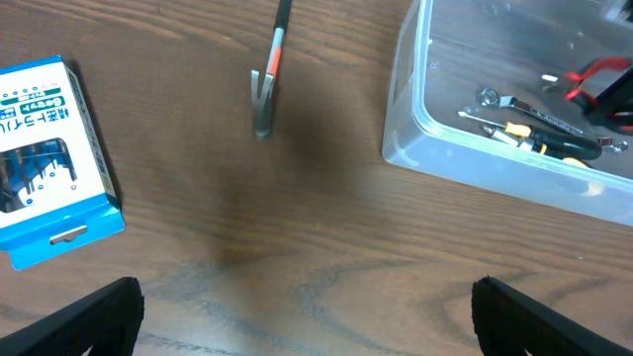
(1) Along the approach vector, what's the offset from the TCP to the screwdriver at pixel 577,146?
[A] 10.8 cm
[B] 101.6 cm
[C] 22.8 cm
[D] 48.1 cm
Solution: C
